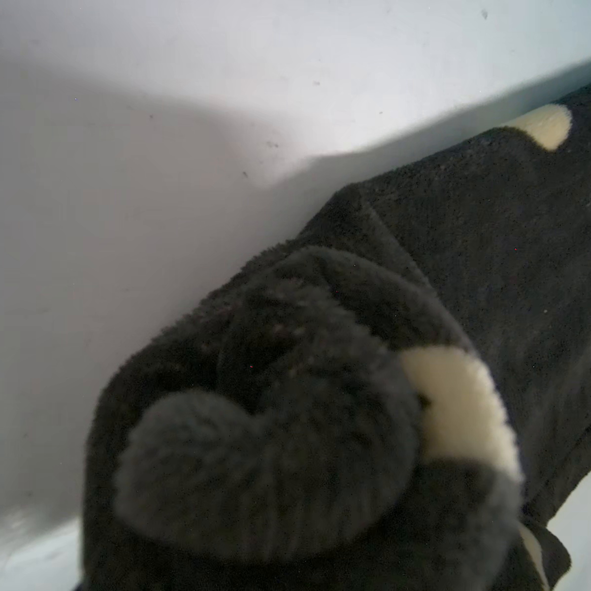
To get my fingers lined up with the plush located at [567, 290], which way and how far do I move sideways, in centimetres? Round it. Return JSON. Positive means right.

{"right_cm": 16}

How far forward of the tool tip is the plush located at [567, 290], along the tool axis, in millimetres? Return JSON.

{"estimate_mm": 87}

